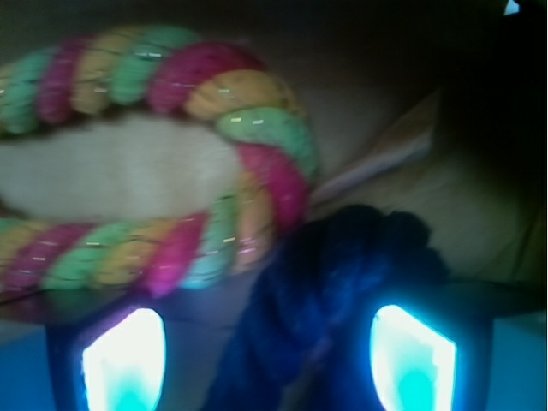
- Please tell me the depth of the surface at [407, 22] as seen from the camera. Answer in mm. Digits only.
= 69
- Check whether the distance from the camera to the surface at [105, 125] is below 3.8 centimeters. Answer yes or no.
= no
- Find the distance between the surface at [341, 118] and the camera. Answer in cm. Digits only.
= 6.9
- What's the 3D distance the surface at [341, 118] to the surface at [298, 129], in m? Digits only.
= 0.015
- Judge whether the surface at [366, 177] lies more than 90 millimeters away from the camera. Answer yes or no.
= no
